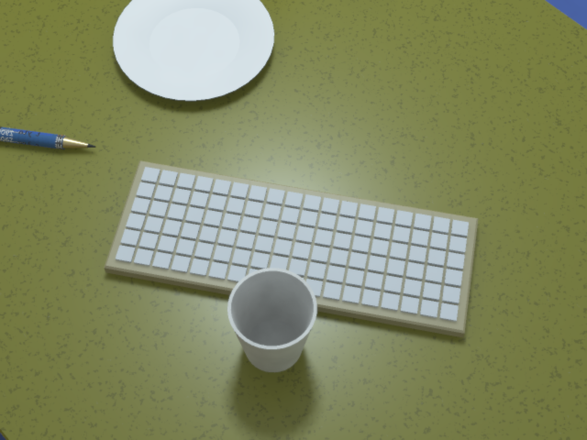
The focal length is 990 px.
What's the depth to the plate seen at (193, 45)?
[1] 1129 millimetres [2] 524 millimetres
1
how far away is pixel (255, 210) from the camera in this shot
[1] 1004 millimetres [2] 573 millimetres
1
Tell me the distance from the camera to the cup seen at (272, 317).
[1] 954 millimetres [2] 635 millimetres [3] 1433 millimetres
1
From where this photo was taken, how far away is the keyboard seen at (300, 237)?
[1] 1485 millimetres [2] 988 millimetres
2
Along the viewing direction, how far away is pixel (294, 265)?
[1] 972 millimetres [2] 477 millimetres
1
is pixel (169, 8) closer than 720 millimetres to the camera
[1] No [2] Yes
1
